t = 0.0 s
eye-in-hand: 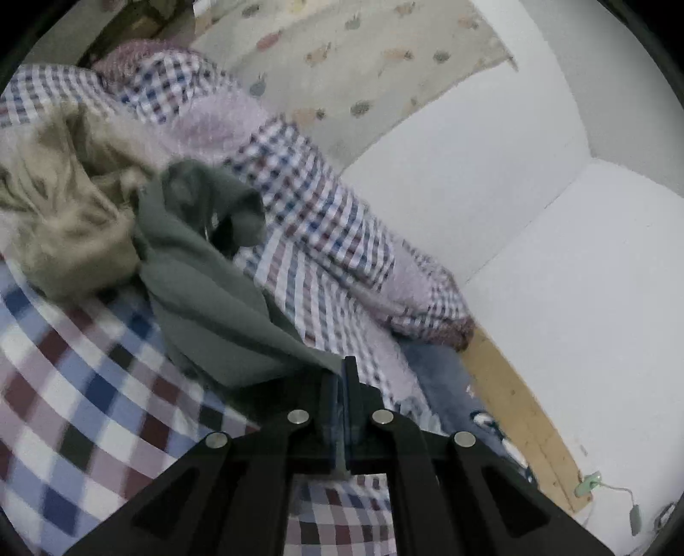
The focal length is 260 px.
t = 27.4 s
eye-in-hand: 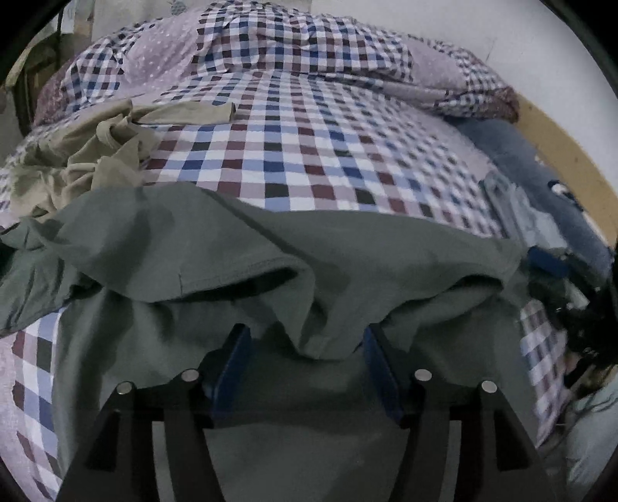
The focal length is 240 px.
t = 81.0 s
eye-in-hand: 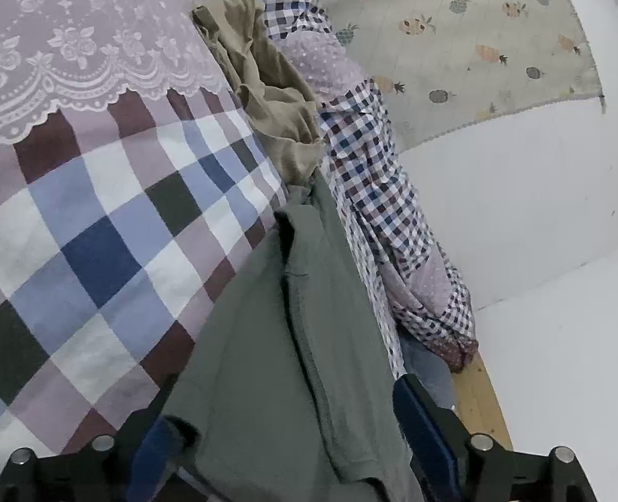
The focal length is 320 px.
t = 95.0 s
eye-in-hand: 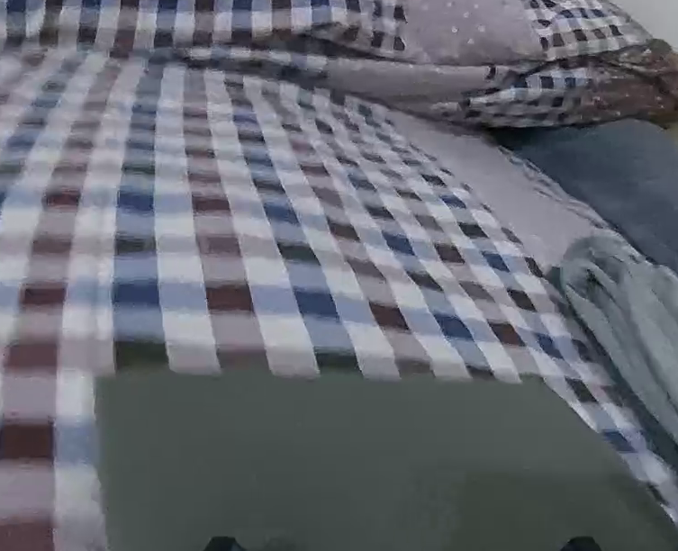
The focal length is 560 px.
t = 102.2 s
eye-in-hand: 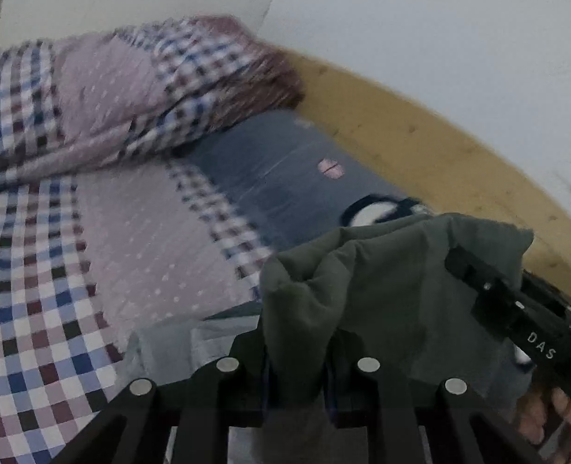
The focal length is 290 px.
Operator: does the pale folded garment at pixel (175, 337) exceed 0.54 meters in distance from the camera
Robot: no
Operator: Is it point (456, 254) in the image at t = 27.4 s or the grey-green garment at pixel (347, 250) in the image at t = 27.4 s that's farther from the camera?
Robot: Point (456, 254) in the image at t = 27.4 s is farther.
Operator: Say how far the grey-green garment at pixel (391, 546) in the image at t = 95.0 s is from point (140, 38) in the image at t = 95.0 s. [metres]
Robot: My estimate is 0.666 meters.
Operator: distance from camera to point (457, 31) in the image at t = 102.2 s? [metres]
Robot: I'd say 0.530 meters.
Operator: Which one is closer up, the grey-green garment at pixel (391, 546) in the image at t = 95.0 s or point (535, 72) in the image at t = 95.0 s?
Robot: The grey-green garment at pixel (391, 546) in the image at t = 95.0 s.
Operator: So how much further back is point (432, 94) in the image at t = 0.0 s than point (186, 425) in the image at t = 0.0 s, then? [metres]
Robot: 0.813 meters behind.
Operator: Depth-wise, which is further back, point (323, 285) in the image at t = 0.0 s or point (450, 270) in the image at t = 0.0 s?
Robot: Point (450, 270) in the image at t = 0.0 s is farther.
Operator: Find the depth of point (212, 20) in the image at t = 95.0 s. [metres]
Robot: Roughly 0.639 meters.
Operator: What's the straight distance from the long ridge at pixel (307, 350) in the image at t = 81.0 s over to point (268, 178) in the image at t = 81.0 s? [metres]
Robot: It's about 0.133 meters.
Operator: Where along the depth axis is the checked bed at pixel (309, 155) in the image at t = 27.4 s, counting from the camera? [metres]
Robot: Estimated at 0.288 meters.
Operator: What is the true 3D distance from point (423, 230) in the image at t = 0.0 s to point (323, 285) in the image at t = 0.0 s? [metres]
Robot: Around 0.888 meters.
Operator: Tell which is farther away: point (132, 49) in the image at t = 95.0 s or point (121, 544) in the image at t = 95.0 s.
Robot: Point (132, 49) in the image at t = 95.0 s is more distant.
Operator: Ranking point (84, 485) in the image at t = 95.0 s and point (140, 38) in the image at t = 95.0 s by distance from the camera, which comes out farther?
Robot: My answer is point (140, 38) in the image at t = 95.0 s.
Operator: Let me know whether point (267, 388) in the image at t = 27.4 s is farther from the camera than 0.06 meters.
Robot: yes
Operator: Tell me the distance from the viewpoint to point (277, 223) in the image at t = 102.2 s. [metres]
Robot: Maybe 0.581 meters.
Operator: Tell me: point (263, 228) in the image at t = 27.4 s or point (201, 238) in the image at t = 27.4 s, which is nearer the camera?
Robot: The nearer one is point (201, 238) in the image at t = 27.4 s.
